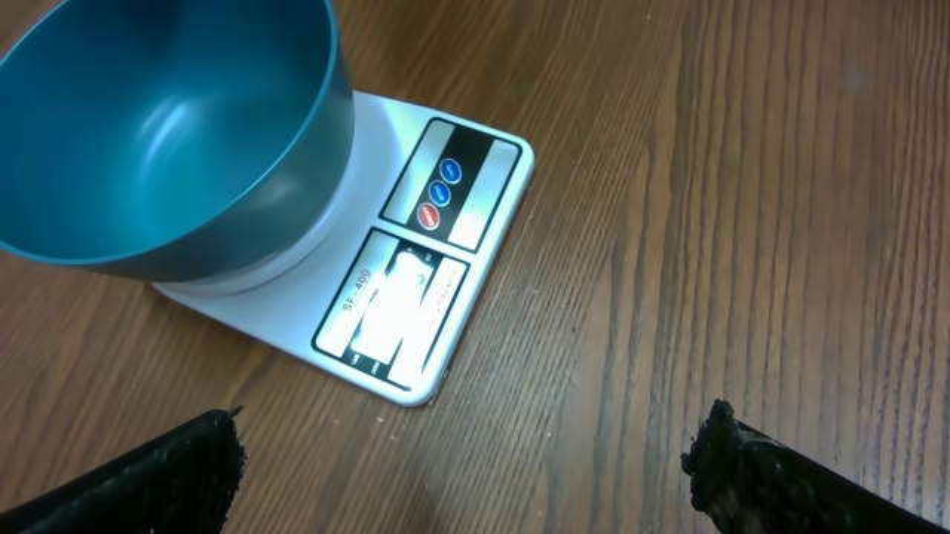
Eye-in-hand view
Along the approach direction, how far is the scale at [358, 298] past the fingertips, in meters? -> About 0.135 meters
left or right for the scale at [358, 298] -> Left
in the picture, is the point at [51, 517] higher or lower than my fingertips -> Lower
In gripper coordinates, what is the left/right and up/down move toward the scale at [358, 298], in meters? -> 0.057 meters to the left, then 0.045 meters down
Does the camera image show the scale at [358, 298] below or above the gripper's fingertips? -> Above
